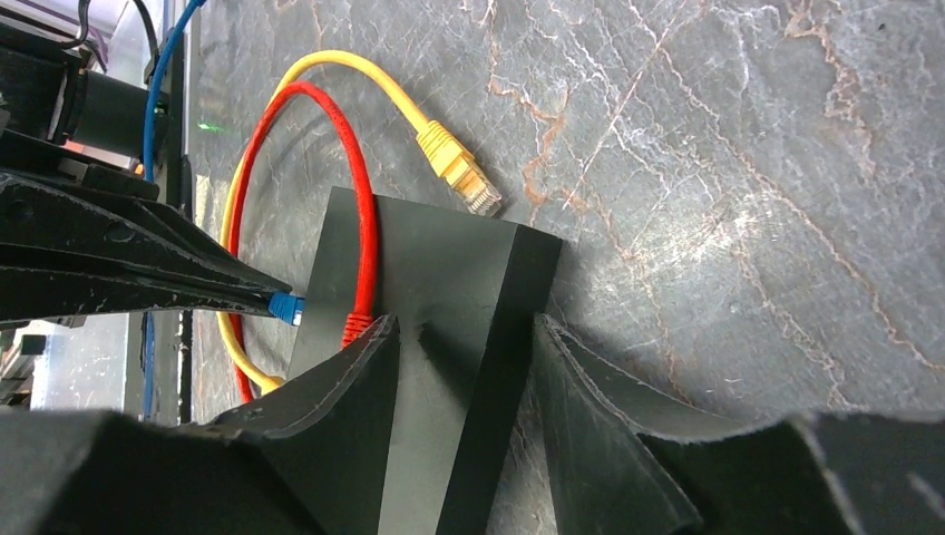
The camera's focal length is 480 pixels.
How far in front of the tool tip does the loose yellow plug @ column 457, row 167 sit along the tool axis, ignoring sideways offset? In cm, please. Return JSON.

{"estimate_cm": 5.6}

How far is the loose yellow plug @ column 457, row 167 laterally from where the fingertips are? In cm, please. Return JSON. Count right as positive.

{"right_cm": -0.3}

